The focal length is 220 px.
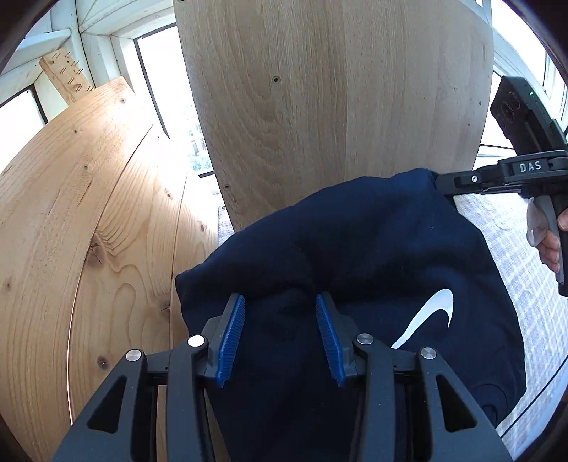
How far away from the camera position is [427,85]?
0.194m

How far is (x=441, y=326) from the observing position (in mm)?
95

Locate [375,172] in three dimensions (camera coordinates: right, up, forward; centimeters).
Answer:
(13.9, 10.0, 28.7)

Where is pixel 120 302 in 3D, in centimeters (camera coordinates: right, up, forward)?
(-10.9, -4.2, 11.5)

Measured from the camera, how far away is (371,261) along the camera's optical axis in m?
0.110

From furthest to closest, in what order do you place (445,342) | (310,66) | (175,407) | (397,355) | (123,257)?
1. (310,66)
2. (123,257)
3. (445,342)
4. (397,355)
5. (175,407)

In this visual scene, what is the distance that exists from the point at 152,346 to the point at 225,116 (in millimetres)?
218

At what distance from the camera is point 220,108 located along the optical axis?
185mm

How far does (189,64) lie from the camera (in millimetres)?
143

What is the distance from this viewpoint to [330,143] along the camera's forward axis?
0.242 m

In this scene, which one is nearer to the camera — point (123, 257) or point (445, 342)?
point (445, 342)

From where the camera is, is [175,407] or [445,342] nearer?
[175,407]

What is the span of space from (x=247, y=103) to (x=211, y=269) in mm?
172

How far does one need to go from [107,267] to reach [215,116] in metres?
0.171

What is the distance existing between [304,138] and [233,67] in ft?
0.374

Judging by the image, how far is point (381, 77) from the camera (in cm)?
18.5

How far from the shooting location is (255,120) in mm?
203
